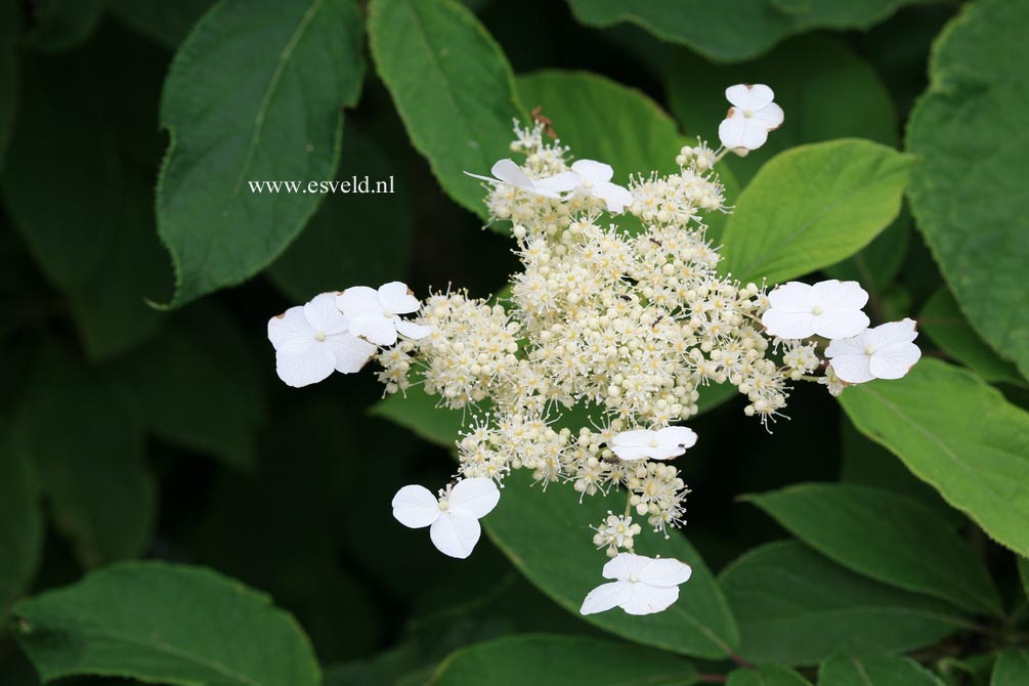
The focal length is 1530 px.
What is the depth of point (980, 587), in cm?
44.1
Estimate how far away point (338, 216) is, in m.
0.570
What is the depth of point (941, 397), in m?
0.410
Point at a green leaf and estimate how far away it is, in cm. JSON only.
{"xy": [885, 541], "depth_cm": 44.3}
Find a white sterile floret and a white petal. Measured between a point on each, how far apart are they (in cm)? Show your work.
White sterile floret: pixel (638, 586), depth ≈ 35.0 cm
White petal: pixel (649, 599), depth ≈ 34.9 cm
Offset in the image plane ≈ 0.4 cm
Depth offset = 35.0 - 34.9 = 0.1 cm
Total distance = √(offset in the image plane² + depth offset²) = √(0.4² + 0.1²) = 0.4 cm
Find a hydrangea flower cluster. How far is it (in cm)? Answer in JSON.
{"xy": [598, 347], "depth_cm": 35.9}
